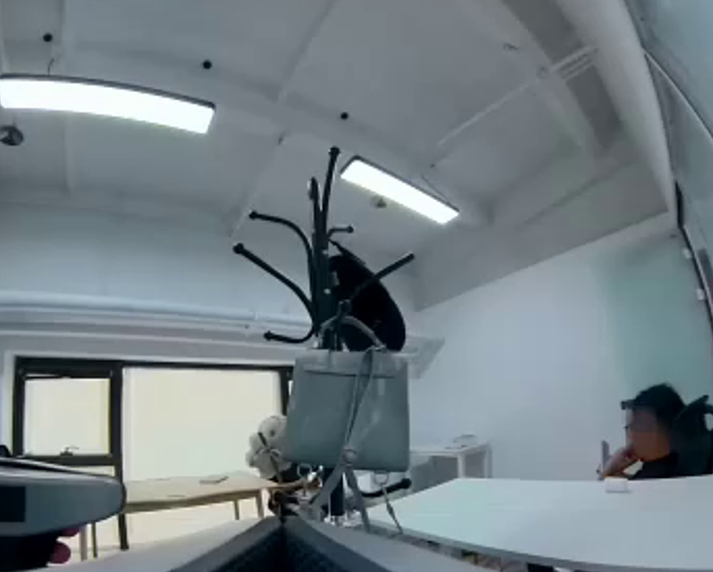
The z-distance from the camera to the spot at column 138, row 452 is 7 ft.
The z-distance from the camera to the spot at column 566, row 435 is 8 ft.
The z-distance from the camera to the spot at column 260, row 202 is 10 ft.
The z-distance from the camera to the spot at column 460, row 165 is 10 ft.
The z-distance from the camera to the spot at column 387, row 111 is 8 ft.
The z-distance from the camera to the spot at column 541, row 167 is 10 ft.
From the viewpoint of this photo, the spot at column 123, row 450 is 6 ft away.
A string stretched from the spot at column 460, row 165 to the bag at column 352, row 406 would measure 10 ft.
